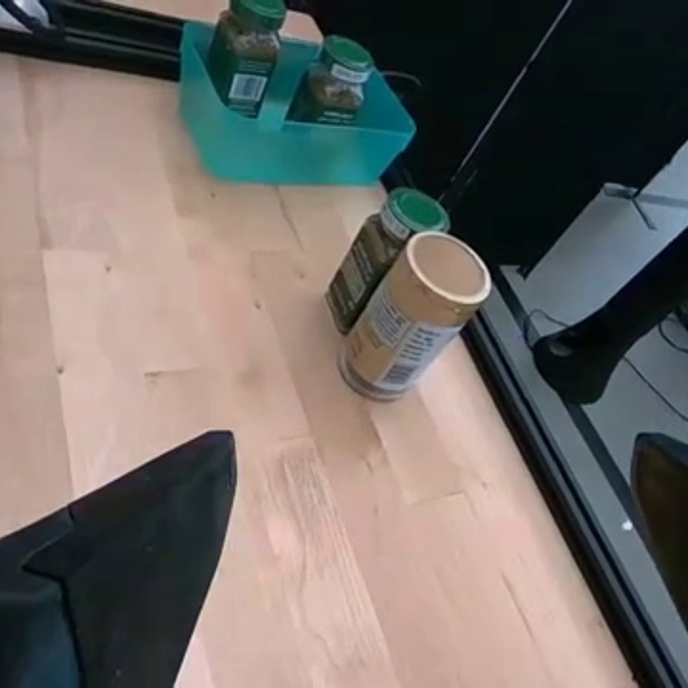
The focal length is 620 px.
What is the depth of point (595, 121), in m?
1.645
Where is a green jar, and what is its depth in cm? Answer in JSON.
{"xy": [329, 96], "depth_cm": 50.2}
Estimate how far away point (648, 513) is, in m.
0.100
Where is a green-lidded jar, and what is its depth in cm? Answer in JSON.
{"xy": [411, 213], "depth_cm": 40.0}
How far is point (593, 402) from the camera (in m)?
1.901
